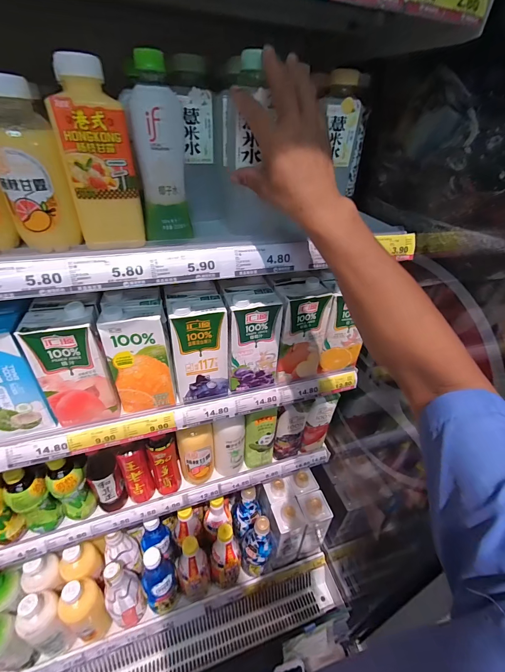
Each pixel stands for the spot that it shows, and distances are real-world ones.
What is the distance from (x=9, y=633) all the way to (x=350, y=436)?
89.0cm

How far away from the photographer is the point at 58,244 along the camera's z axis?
1.147 ft

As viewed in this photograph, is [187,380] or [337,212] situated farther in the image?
[187,380]

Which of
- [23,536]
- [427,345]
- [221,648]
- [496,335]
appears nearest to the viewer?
[427,345]

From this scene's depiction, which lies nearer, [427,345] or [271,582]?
[427,345]

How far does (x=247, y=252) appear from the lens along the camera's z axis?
0.410 metres

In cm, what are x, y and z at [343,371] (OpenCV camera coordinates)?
(19.5, 7.6, 63.9)

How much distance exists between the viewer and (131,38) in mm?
538

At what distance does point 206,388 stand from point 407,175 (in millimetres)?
516

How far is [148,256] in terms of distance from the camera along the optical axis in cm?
37.3

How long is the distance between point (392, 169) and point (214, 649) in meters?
1.273

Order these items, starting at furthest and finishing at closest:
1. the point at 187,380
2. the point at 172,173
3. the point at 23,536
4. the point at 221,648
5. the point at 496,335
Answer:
the point at 221,648
the point at 23,536
the point at 187,380
the point at 496,335
the point at 172,173

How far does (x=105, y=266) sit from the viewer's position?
36.0 centimetres

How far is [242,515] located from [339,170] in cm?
92.4

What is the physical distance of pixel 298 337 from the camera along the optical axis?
55.5 centimetres

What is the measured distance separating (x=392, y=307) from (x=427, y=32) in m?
0.396

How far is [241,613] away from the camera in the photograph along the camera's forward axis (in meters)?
0.852

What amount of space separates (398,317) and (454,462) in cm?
14.0

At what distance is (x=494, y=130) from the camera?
1.268ft

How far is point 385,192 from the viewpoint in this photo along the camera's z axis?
1.849 feet

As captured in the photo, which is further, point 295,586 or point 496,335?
point 295,586

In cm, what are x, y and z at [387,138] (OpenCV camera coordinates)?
(24.6, -35.9, 54.0)

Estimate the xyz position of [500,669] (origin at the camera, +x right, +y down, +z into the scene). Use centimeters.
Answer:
(14.2, 19.1, 17.0)
